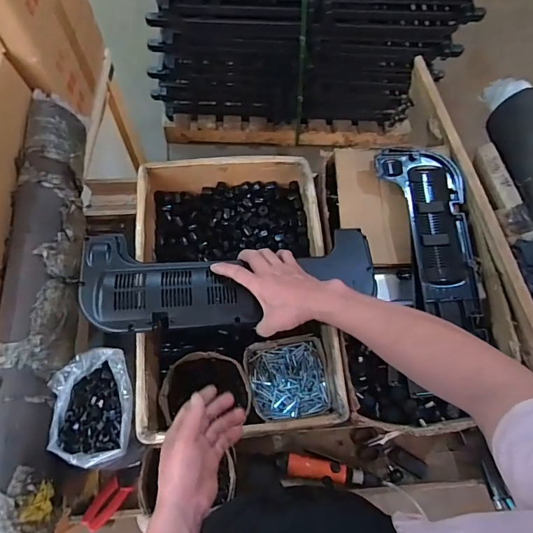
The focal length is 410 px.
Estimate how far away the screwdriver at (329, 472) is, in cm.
81.8
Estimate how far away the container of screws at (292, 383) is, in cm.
80.8
